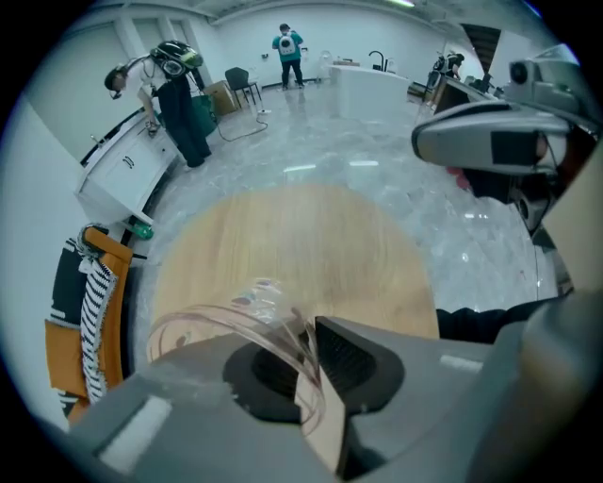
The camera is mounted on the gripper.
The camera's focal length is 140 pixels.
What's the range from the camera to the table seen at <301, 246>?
8 inches.
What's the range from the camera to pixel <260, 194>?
10 inches.
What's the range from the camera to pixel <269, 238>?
9 inches.
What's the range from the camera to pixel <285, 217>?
9 inches.
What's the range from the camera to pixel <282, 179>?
36 inches.
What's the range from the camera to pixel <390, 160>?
37 inches.
